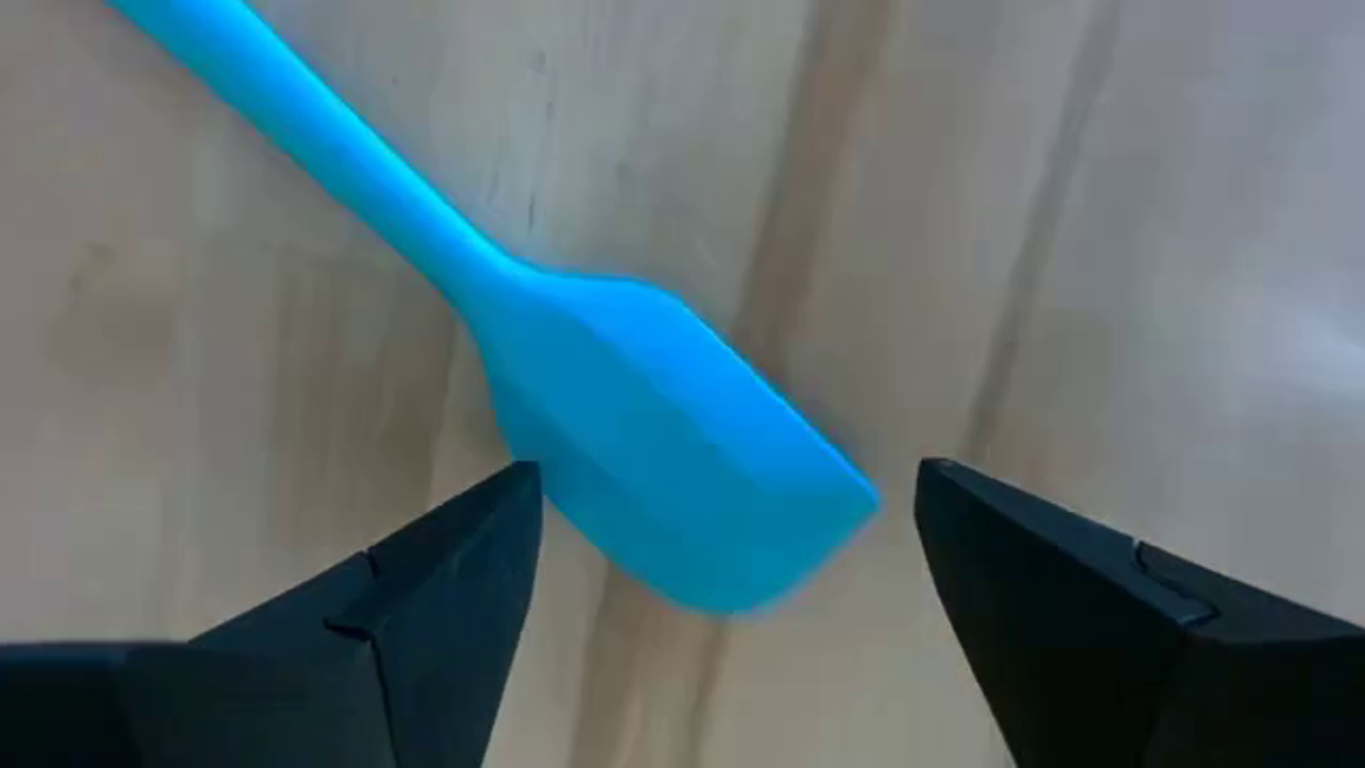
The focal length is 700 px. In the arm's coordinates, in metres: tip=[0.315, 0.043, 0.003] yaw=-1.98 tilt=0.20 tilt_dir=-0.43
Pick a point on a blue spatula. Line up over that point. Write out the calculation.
Blue spatula: pixel (621, 406)
Going straight down, the gripper lands at: (745, 490)
Offset right in the image ≈ -0.020 m
Offset up in the image ≈ 0.014 m
Image right, in the arm's axes = (cos(yaw), sin(yaw)) = (cos(-1.98), sin(-1.98)) = (-0.398, -0.917)
Image up, in the arm's axes = (-sin(yaw), cos(yaw)) = (0.917, -0.398)
Move = offset right × image right + offset up × image up = -0.020 × (-0.398, -0.917) + 0.014 × (0.917, -0.398) = (0.021, 0.013) m
Target = tip + move = (0.315, 0.043) + (0.021, 0.013) = (0.336, 0.056) m
Distance to move = √(0.021² + 0.013²) = 0.025 m
Already lined up (within 0.02 m)? 0.025 ≥ 0.02, so no
